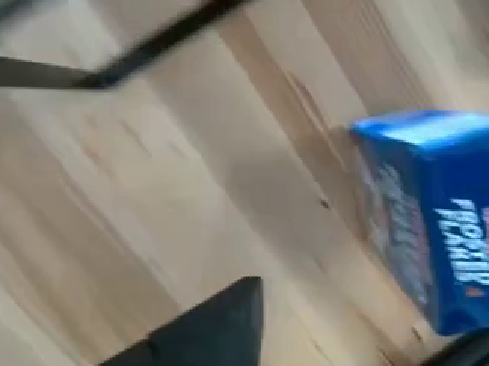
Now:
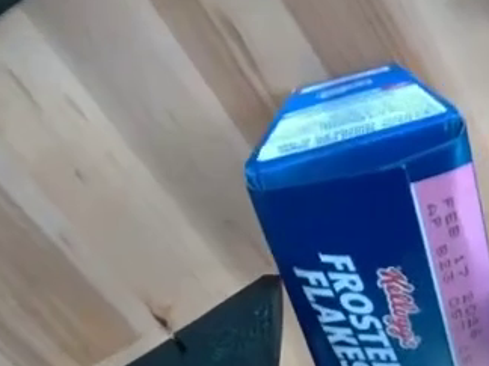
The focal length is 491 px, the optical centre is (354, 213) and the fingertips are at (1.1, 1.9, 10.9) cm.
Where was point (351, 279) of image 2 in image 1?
[470, 215]
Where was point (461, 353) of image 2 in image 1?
out of view
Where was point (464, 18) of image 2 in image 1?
[466, 78]
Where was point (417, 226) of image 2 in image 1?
out of view
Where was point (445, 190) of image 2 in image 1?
out of view
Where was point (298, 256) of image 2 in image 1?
[438, 201]
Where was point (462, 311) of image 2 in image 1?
out of view
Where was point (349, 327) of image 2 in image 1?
[465, 247]
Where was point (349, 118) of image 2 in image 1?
[453, 126]
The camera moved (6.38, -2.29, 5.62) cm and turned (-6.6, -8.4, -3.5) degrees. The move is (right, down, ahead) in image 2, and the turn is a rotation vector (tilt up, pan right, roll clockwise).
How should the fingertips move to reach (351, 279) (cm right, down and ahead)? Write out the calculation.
Match in image 1: (470, 215)
Lens distortion: small
Without the rotation = (470, 215) rotated by (6.6, 8.4, 3.5) degrees = (552, 167)
Parallax in x = 552 - 351 = 201 px
Pixels from centre = 552 - 354 = 198 px
Depth = (focal length * move right - pixels from centre * move ahead) / parallax = (491 * 6.38 - 198 * 5.62) / 201 = (3132.58 - 1112.76) / 201 = 2019.82 / 201 = 10.0 cm
Right of the camera = (x - centre x) * depth / focal length = (351 - 354) * 10.0 / 491 = -0.1 cm
Down from the camera = (y - centre y) * depth / focal length = (279 - 213) * 10.0 / 491 = 1.3 cm
From the fingertips = (right, down, depth) - fingertips = (-0.1, 1.3, 10.0) - (1.1, 1.9, 10.9) = (-1.2, -0.6, -0.9) cm
Between the fingers? yes
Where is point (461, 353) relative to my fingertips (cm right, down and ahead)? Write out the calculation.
Match in image 1: out of view, so can't triangulate
Estimated depth ~ 10.2 cm
Right of the camera = (x - centre x) * depth / focal length = (461 - 354) * 10.2 / 491 = 2.2 cm
Down from the camera = (y - centre y) * depth / focal length = (353 - 213) * 10.2 / 491 = 2.9 cm
From the fingertips = (right, down, depth) - fingertips = (2.2, 2.9, 10.2) - (1.1, 1.9, 10.9) = (1.1, 1.0, -0.7) cm
Between the fingers? yes
